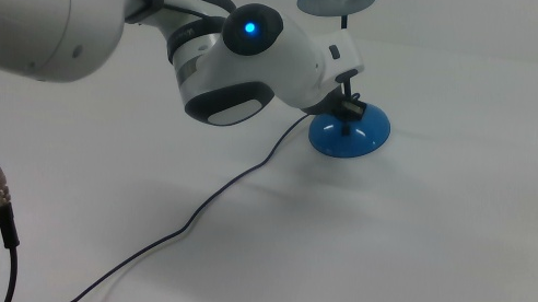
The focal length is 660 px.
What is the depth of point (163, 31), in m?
0.857
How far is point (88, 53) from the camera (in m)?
0.638
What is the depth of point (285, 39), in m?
0.772
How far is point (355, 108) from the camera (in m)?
0.974
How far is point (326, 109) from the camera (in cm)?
94.1
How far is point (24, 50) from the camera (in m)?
0.597
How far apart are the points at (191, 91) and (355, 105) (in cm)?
27.9
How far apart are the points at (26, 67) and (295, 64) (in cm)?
30.7
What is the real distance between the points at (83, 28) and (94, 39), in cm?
1.7
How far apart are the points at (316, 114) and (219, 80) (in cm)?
20.2
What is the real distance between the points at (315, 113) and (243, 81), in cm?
17.8
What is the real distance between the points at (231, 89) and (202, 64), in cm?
4.6
